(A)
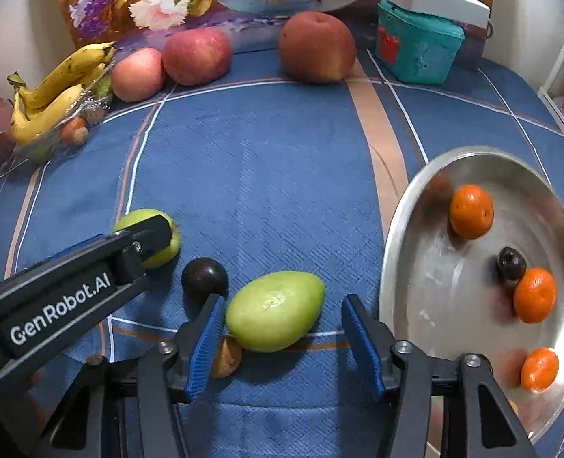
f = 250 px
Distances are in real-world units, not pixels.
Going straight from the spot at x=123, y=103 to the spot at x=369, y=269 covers 32.4 centimetres.
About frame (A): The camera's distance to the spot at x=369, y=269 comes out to 13.9 centimetres.
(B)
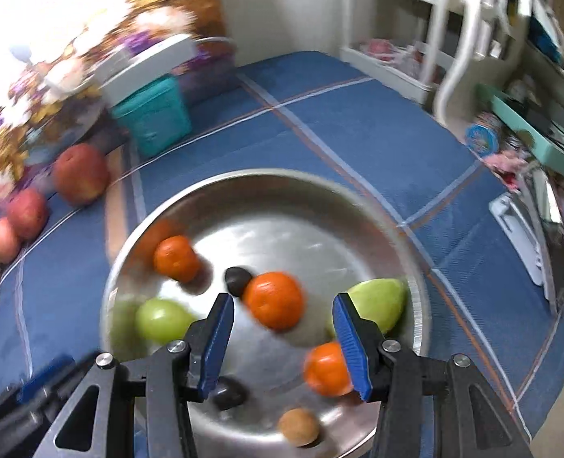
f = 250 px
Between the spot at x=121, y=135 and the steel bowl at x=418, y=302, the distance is 40.4 centimetres.
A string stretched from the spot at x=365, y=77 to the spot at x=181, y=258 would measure 39.0 centimetres.
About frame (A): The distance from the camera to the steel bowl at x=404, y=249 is 12.1 centimetres.
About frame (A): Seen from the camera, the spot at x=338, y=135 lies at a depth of 17.6 centimetres.
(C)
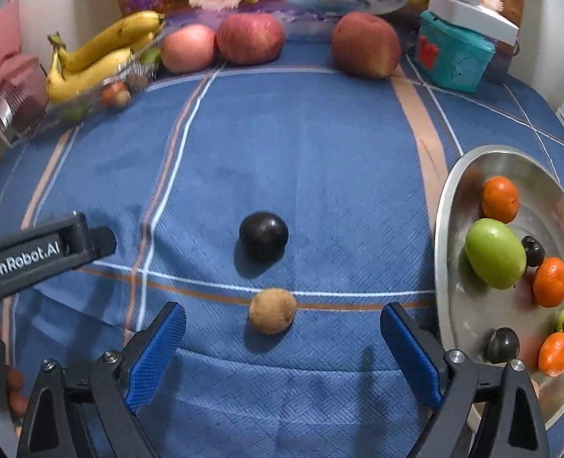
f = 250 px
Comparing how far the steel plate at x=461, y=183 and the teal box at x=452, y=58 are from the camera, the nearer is the steel plate.
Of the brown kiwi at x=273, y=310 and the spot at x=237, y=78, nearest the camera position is the brown kiwi at x=273, y=310.
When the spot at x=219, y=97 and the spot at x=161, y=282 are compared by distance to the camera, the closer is the spot at x=161, y=282.
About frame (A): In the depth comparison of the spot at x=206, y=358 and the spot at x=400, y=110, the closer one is the spot at x=206, y=358.
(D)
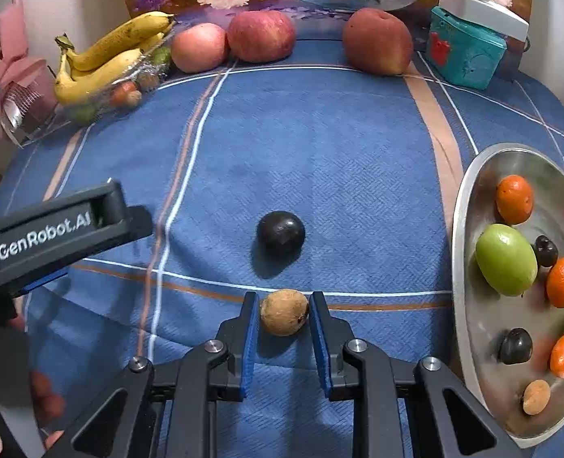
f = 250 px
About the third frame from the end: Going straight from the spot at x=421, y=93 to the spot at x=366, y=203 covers 31.5 centimetres.
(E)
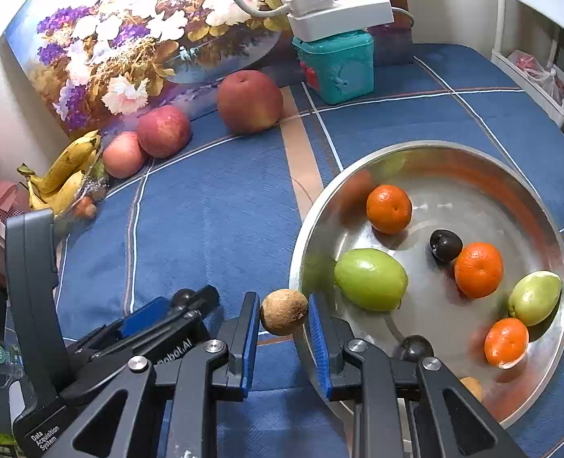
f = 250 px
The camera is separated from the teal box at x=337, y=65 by 22.1 centimetres.
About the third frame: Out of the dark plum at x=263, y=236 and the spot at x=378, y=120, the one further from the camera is the spot at x=378, y=120.
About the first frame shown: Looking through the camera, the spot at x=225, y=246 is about 15.3 centimetres away.
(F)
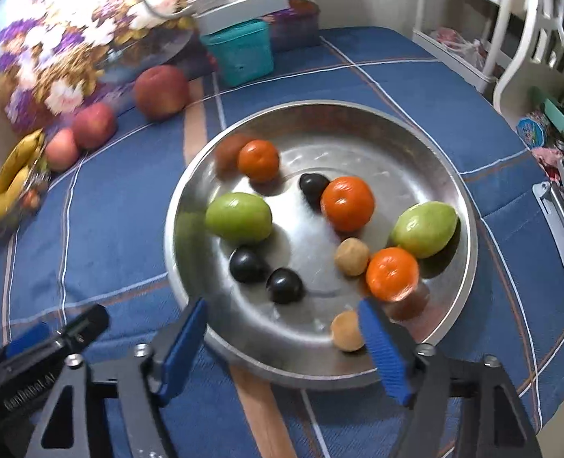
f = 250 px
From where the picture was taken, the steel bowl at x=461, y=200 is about 15.3 centimetres away.
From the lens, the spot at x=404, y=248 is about 15.5 centimetres away.
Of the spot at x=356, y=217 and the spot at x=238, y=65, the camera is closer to the spot at x=356, y=217.
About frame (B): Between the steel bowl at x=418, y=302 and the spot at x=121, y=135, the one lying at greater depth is the spot at x=121, y=135.
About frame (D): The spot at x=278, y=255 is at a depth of 14.1 centimetres.
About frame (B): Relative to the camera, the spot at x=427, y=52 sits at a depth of 26.8 centimetres.
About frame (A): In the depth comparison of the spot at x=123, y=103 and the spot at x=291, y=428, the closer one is the spot at x=291, y=428.
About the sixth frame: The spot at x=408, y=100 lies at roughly 24.8 centimetres from the camera.
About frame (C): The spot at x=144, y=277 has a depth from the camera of 14.8 centimetres.
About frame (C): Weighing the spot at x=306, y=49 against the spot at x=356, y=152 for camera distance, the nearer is the spot at x=356, y=152.
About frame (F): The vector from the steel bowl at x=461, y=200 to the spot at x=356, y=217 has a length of 8.8 centimetres.
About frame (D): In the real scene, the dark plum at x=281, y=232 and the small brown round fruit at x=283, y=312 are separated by 4.3 centimetres, point to point.
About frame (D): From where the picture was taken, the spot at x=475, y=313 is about 11.6 centimetres away.
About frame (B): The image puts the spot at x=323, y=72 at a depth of 35.3 centimetres.
